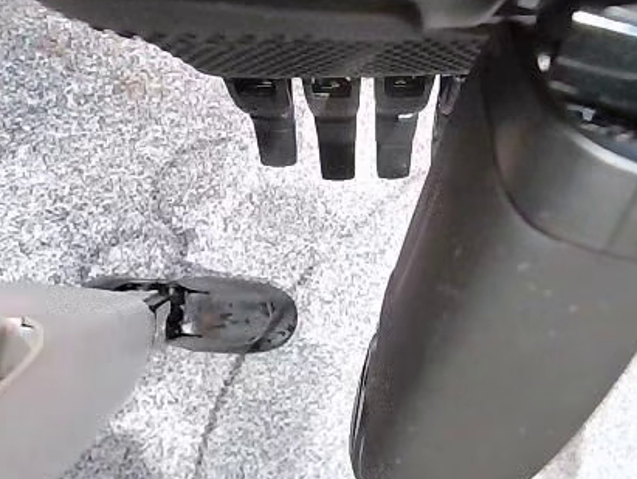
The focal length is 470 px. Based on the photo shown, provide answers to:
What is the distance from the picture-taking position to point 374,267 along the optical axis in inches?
19.66

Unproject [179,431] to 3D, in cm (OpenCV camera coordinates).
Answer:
(-12.5, 17.4, 45.4)

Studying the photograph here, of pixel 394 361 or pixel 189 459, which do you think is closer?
pixel 394 361

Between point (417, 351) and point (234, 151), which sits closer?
point (417, 351)

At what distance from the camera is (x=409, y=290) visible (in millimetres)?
66

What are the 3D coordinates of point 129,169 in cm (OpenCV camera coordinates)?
(-18.0, -6.7, 46.8)

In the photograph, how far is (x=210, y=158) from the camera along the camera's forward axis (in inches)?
19.05

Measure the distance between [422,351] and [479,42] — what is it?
0.054 metres

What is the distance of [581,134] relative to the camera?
0.146 feet

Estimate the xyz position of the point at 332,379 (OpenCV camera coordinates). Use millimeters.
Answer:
(15, 140, 480)

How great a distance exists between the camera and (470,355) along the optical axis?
0.062 meters

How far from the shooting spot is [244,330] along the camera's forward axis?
0.448 meters

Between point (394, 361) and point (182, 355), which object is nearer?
point (394, 361)

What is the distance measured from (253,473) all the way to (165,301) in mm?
183

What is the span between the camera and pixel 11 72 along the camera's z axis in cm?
46.2

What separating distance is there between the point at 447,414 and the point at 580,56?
2.05 inches

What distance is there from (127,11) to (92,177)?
447mm

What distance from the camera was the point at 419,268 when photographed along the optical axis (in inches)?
2.51

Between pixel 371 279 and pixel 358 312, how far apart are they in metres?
0.036

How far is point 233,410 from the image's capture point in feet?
1.519

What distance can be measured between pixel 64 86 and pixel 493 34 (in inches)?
19.75
